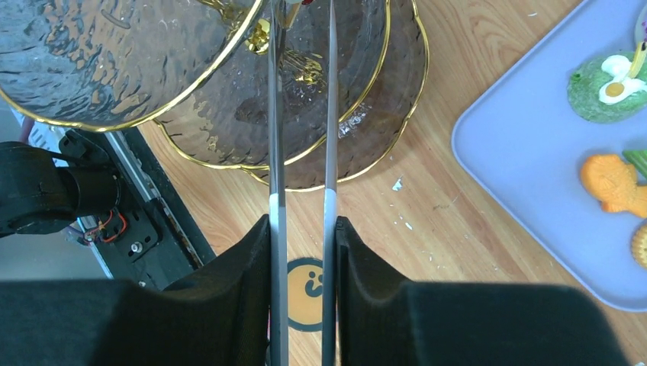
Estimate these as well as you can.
(1) To reach the green cake, what x, y, z offset in cm should be added to the fingertip position? Axes are the camera's: x right, y forward, z up.
Solution: (21.8, 10.6, 10.1)
(2) How is the green pastry positioned relative to the gripper's fingertips? Answer with x, y, z in cm, where the camera axes are x right, y forward, z up.
Solution: (23.4, 9.4, 8.0)
